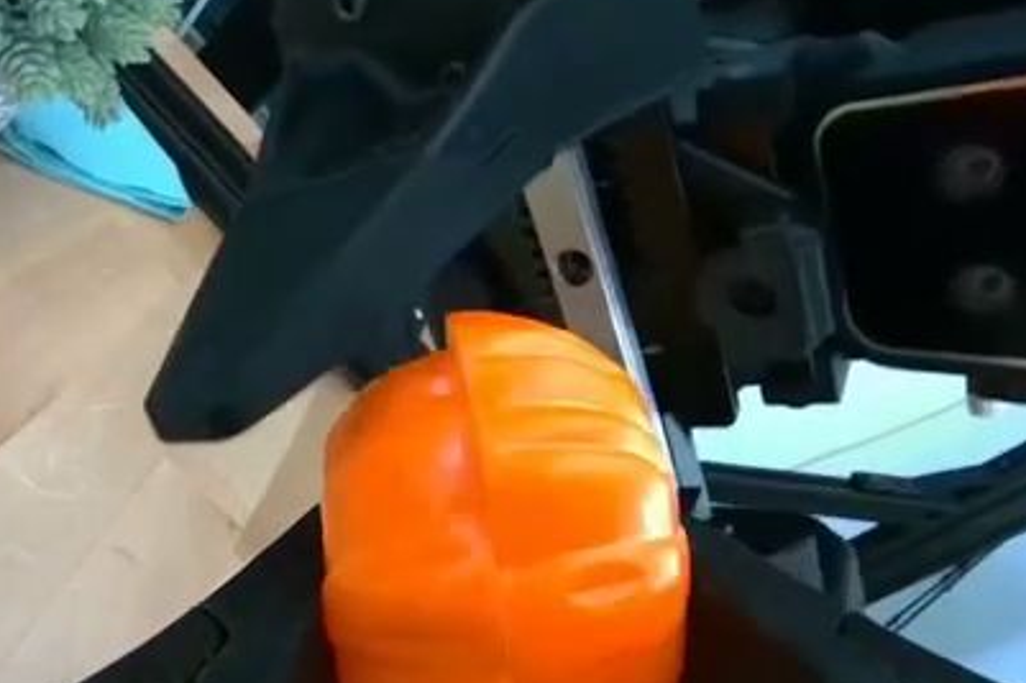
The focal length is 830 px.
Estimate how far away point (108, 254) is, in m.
0.397
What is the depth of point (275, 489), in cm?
39.4
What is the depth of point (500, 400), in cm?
8.1
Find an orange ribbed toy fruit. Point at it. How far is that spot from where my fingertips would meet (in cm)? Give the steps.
Where the fingertips would meet: pixel (473, 534), depth ≈ 11.0 cm
Orange ribbed toy fruit: pixel (505, 589), depth ≈ 7.4 cm
Forward = object depth - fingertip depth = 7.4 - 11.0 = -3.6 cm
Right of the fingertips ≈ 0.0 cm
Down from the fingertips ≈ -0.1 cm
Distance = sqrt(forward^2 + right^2 + down^2) = sqrt((-3.6)^2 + 0.0^2 + (-0.1)^2) = 3.6 cm
